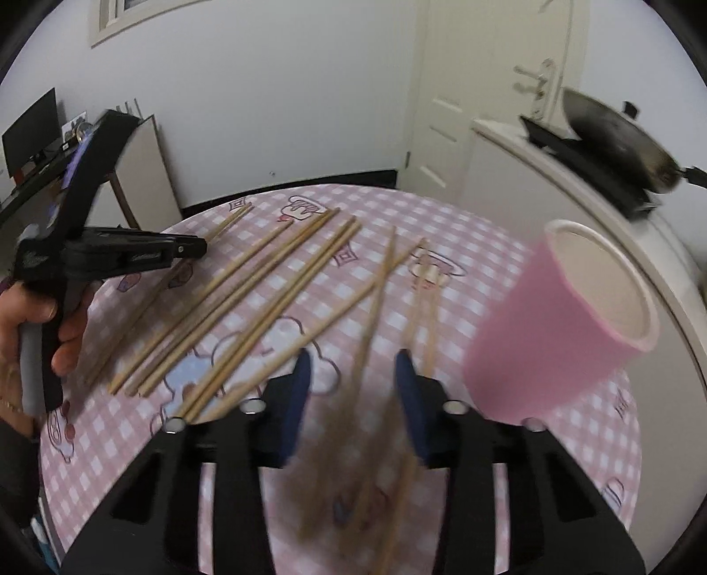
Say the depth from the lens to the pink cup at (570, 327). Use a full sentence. In camera coordinates, the pink cup at (570, 327) has a depth of 81mm.
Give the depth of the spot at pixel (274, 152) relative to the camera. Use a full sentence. The spot at pixel (274, 152) appears at a camera distance of 1332mm.
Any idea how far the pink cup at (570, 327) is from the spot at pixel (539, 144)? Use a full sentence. The 3D distance between the pink cup at (570, 327) and the spot at pixel (539, 144) comes to 466mm.
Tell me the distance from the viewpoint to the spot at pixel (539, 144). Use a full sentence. The camera's distance to the spot at pixel (539, 144) comes out to 358mm.
